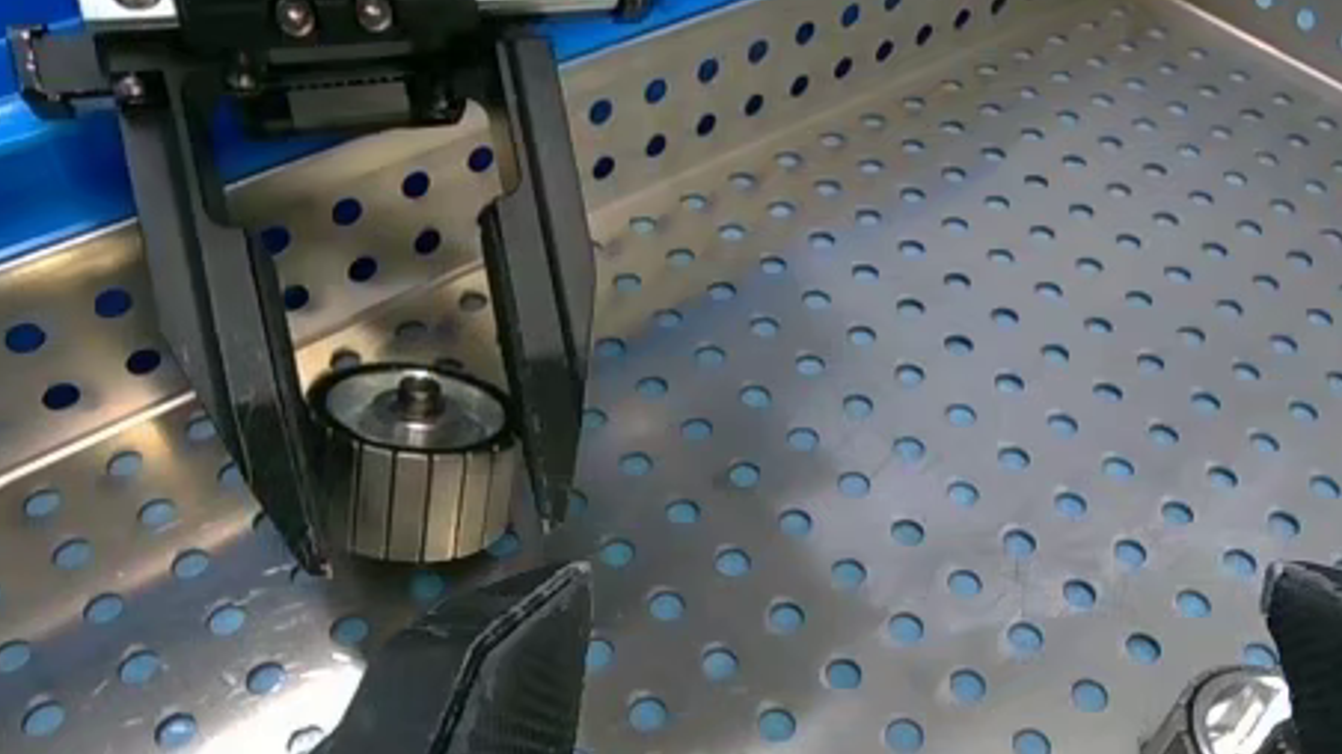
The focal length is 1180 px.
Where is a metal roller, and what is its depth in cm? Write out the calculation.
Position in the image: (414, 437)
Edges: (414, 366), (414, 562)
Size in pixels = 562 - 366 = 196 px
Real size ~ 3.6 cm
Depth = focal length * real size / size in pixels = 1180 * 3.6 / 196 = 21.7 cm
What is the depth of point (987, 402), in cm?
25.2
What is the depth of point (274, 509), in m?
0.18
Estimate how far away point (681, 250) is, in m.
0.28
